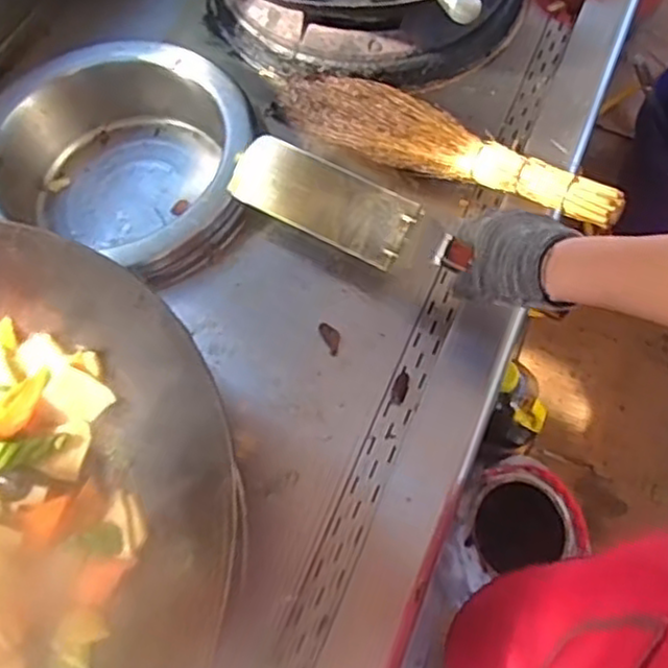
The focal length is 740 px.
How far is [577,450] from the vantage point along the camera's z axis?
4.375 ft

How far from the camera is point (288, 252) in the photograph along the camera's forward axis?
31.10 inches

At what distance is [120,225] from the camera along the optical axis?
2.899 feet

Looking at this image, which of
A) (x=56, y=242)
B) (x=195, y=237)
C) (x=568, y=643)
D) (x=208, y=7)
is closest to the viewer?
(x=568, y=643)

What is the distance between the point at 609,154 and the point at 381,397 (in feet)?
3.445

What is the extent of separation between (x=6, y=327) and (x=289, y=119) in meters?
0.359

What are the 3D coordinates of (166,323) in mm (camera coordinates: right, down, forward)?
(-120, -14, 577)

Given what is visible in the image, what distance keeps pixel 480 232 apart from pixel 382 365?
192 millimetres

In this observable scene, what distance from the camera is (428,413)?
114.1 centimetres

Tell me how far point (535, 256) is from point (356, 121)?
0.321 m

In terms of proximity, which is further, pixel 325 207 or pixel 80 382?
pixel 325 207

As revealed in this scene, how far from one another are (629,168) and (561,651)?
854 millimetres

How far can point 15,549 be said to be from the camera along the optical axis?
599 mm

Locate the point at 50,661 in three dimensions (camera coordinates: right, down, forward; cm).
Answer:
(-18.9, 21.7, 59.3)

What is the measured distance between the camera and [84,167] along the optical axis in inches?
36.12

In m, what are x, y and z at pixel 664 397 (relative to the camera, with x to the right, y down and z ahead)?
(0.616, 0.112, 1.347)

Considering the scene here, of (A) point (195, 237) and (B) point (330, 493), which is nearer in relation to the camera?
(B) point (330, 493)

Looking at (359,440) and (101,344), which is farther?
(359,440)

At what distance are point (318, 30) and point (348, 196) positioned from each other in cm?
22.6

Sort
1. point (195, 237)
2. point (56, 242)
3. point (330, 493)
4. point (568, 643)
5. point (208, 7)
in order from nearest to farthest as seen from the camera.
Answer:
point (568, 643) < point (56, 242) < point (330, 493) < point (195, 237) < point (208, 7)

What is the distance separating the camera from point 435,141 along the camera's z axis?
2.453 ft

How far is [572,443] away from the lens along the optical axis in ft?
4.388

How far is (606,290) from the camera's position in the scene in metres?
0.507
